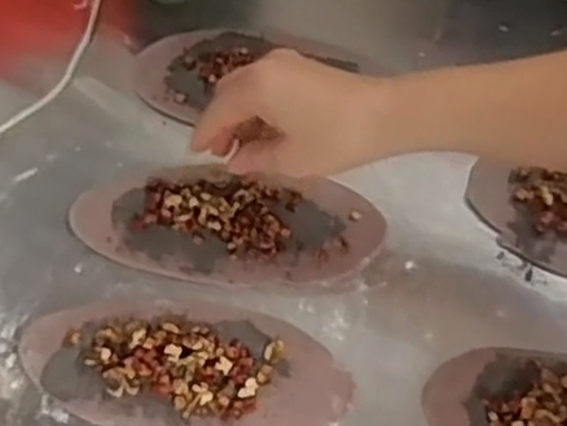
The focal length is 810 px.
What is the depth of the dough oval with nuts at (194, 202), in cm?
54.5
